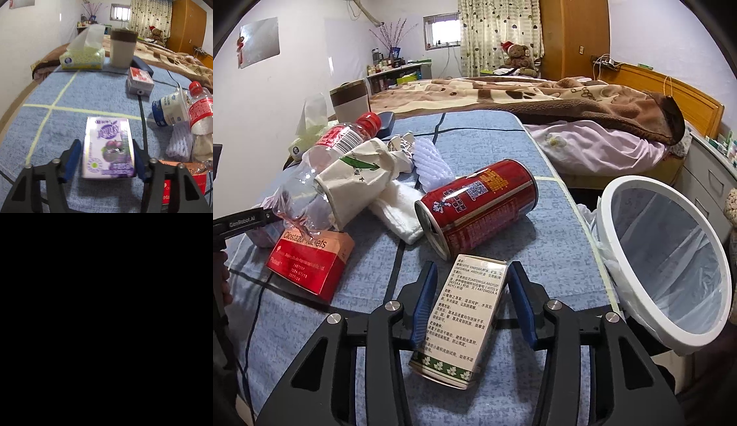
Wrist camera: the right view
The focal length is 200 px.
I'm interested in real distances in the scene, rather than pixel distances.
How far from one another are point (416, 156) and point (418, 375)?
8.33 inches

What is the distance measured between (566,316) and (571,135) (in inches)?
23.05

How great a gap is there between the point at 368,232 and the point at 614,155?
25.66 inches

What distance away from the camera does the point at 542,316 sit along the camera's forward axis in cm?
7.0

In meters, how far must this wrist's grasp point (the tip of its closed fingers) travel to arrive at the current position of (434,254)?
0.04

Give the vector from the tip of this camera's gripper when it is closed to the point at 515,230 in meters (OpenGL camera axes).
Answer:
(0.037, 0.025, -0.036)

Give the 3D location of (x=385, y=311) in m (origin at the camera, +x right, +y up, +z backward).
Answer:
(-0.034, -0.038, -0.070)

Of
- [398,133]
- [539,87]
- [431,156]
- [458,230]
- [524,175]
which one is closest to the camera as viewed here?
[458,230]

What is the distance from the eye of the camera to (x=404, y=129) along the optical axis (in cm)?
36.7

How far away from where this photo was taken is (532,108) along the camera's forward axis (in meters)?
0.50

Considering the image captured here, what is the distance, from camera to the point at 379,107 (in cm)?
76.4

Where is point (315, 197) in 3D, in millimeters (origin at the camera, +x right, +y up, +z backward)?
(-117, 15, -119)

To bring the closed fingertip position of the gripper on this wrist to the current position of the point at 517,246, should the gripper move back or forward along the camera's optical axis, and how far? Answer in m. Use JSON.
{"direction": "forward", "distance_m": 0.024}

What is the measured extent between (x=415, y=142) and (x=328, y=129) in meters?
0.30

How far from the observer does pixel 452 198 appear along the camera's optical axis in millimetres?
126

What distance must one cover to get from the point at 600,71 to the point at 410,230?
2.13 m

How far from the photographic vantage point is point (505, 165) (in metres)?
0.15

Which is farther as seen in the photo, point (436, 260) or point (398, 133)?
point (398, 133)

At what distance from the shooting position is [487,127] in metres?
0.34

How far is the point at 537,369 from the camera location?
87 millimetres

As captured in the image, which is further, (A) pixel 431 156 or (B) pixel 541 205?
(A) pixel 431 156

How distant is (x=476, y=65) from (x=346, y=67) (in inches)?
61.10

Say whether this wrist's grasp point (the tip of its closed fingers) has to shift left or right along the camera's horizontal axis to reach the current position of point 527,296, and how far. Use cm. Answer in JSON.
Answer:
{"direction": "right", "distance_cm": 2.4}

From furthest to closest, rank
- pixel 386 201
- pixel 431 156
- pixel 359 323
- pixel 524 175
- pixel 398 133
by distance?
pixel 398 133 > pixel 431 156 > pixel 386 201 > pixel 524 175 > pixel 359 323

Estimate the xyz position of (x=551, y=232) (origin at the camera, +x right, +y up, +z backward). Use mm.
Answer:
(68, -12, -160)

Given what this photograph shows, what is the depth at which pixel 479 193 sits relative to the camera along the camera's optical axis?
0.430ft

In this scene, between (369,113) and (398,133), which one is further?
(398,133)
